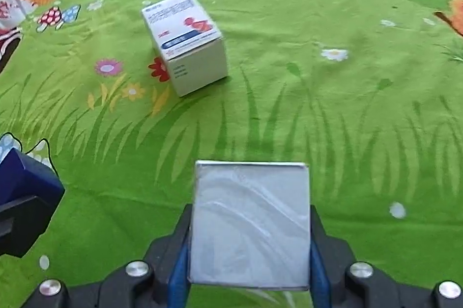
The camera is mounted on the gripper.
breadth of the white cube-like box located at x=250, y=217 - 39 mm
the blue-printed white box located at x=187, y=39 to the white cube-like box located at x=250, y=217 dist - 131 mm
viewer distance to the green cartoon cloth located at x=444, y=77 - 214 mm
